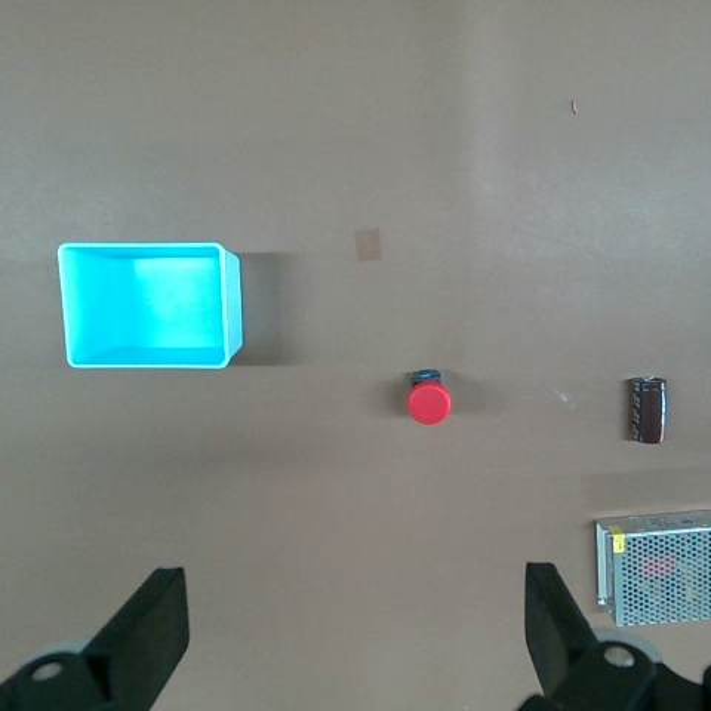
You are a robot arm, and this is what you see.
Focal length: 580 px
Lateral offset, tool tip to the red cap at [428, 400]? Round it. 4 cm right
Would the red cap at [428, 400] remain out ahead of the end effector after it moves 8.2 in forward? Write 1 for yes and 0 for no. 1
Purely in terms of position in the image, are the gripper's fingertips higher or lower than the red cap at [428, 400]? lower
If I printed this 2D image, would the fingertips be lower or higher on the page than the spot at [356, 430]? lower
